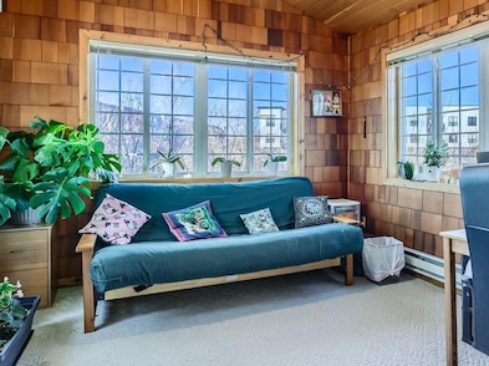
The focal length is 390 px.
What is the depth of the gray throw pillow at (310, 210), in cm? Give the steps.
Opposite edges: (294, 212), (331, 212)
Real size ≈ 34.8 cm
Size in the image = 331 - 294 = 37 px
Distance from the camera = focal length · real size / size in the image = 390 · 34.8 / 37 = 366.8 cm
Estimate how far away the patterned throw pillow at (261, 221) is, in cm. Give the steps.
Opposite edges: (239, 215), (279, 230)
Real size ≈ 38.1 cm
Size in the image = √((279 - 239)² + (230 - 215)²) = 43 px
Distance from the camera = focal length · real size / size in the image = 390 · 38.1 / 43 = 345.6 cm
